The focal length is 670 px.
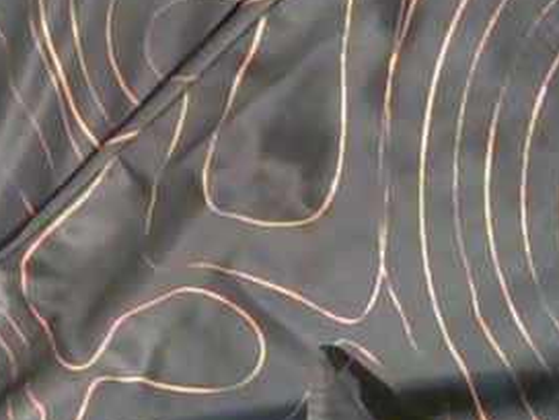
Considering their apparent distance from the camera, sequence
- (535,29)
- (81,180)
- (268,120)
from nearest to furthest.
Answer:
(535,29) → (268,120) → (81,180)

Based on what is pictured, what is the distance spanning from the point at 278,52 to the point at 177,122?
0.036m

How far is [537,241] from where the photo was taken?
7.24 inches

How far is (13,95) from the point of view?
200mm

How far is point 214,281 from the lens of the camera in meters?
0.210

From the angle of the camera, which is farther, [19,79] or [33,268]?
[33,268]

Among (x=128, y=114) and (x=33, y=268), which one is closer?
(x=128, y=114)

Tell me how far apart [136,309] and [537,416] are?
118 millimetres

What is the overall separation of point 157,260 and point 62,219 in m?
0.035

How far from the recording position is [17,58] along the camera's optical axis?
195 mm

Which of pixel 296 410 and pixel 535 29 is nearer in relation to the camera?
pixel 535 29

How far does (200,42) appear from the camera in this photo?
7.17 inches

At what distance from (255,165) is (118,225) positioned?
51 millimetres

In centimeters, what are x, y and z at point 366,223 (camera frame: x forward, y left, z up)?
(19.2, -2.2, -0.3)

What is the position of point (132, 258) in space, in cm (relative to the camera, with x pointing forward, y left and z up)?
(21.4, 4.8, -1.6)

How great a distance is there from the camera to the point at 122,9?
0.598 feet

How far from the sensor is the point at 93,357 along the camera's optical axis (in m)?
0.233

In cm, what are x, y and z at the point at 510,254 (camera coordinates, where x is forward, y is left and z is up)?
(18.7, -5.7, -1.1)

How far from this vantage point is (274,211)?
196 mm

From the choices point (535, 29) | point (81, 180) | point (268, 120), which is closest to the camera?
point (535, 29)

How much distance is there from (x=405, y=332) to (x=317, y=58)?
81 millimetres

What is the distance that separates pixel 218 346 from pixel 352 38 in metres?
0.105

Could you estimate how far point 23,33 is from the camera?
0.628 feet
